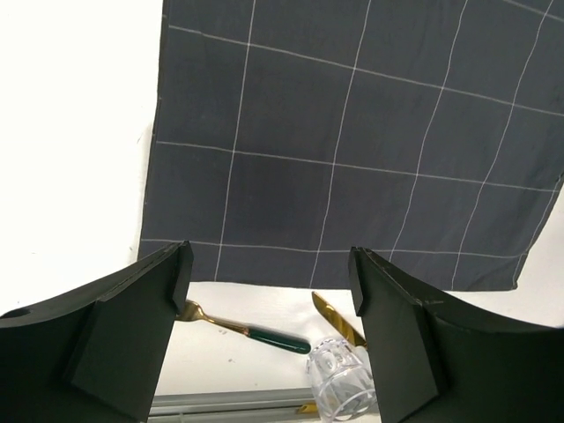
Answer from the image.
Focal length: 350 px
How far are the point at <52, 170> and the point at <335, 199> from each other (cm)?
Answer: About 24.6 cm apart.
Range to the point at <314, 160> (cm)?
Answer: The depth is 32.5 cm.
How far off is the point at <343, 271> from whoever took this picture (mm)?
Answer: 370 mm.
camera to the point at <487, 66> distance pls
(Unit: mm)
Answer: Roughly 344 mm.
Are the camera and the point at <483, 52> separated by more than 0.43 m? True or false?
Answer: false
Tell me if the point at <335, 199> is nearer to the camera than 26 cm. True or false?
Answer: false
